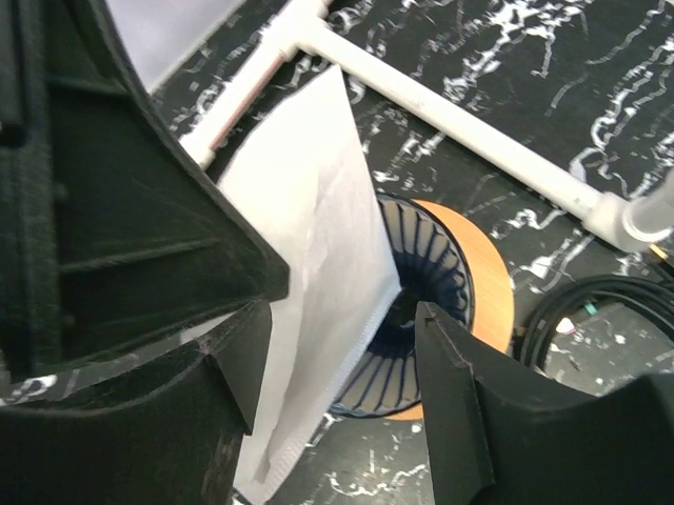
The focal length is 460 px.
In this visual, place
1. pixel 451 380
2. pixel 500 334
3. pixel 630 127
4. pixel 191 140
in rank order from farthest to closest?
1. pixel 191 140
2. pixel 630 127
3. pixel 500 334
4. pixel 451 380

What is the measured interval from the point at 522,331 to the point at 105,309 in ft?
1.01

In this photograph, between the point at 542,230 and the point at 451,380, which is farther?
the point at 542,230

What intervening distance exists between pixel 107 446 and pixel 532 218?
37.7 centimetres

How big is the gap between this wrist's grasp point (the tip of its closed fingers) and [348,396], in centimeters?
10.6

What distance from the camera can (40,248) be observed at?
95 mm

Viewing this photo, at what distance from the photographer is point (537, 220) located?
0.37m

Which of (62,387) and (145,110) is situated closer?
(145,110)

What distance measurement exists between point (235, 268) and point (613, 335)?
0.32m

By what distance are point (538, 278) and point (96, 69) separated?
34.5 cm

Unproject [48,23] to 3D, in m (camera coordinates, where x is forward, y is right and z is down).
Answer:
(0.095, -0.058, -0.046)

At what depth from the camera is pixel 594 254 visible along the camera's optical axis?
0.36 m

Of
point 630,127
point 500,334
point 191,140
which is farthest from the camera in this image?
point 191,140

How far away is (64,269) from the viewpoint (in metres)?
0.10

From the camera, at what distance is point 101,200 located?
0.365ft

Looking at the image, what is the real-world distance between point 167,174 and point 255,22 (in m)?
0.44

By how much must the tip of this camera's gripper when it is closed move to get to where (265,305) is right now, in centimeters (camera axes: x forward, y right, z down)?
(-0.6, -2.3, -0.3)

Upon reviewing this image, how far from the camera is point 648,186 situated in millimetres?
357

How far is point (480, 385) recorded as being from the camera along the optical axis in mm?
77

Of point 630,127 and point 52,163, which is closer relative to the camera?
point 52,163

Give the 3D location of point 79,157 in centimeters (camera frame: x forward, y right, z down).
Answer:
(10.5, -5.8, -2.1)

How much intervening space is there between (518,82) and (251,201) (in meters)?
0.34

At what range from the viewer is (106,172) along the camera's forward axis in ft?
0.36

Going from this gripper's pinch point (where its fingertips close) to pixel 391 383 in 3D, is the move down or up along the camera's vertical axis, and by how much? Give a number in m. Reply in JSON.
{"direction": "down", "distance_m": 0.049}

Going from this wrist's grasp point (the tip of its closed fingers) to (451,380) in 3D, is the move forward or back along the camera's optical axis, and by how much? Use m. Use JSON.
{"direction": "back", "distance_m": 0.059}

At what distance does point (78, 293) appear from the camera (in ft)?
0.37

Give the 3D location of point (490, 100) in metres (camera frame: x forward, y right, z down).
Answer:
(0.409, 0.140, -0.139)
